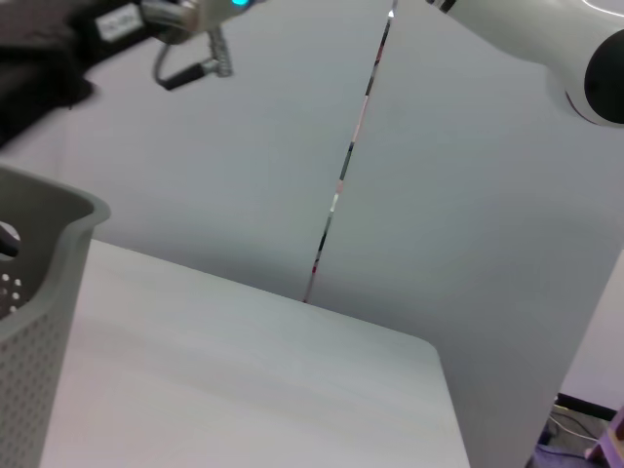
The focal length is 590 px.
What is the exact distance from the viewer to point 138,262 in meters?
0.798

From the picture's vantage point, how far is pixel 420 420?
0.618 metres

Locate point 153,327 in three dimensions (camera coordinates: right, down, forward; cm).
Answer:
(-16.3, 9.6, 64.2)

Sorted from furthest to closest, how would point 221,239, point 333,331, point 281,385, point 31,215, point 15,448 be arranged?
1. point 221,239
2. point 333,331
3. point 281,385
4. point 31,215
5. point 15,448

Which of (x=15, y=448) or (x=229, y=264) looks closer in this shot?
(x=15, y=448)

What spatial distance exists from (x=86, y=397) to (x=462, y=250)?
1.787ft

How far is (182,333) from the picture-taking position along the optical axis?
0.646 meters

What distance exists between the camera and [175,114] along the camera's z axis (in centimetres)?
83.1

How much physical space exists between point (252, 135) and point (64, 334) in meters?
0.517

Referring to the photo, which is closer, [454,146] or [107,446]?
[107,446]

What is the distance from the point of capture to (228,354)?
0.633 meters

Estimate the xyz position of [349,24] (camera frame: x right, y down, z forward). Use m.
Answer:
(0.058, -0.281, 0.788)

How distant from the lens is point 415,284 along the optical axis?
34.03 inches

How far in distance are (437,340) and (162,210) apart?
1.470ft

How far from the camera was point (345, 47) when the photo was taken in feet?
2.615

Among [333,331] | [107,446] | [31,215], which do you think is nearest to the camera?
[31,215]

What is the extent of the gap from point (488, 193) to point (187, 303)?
431mm

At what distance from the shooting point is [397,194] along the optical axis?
837 millimetres

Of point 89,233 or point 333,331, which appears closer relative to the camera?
point 89,233

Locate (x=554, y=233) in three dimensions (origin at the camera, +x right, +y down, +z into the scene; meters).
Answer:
(0.341, -0.006, 0.821)

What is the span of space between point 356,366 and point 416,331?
0.218m

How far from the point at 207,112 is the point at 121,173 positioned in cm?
15.3

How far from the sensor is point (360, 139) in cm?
82.6
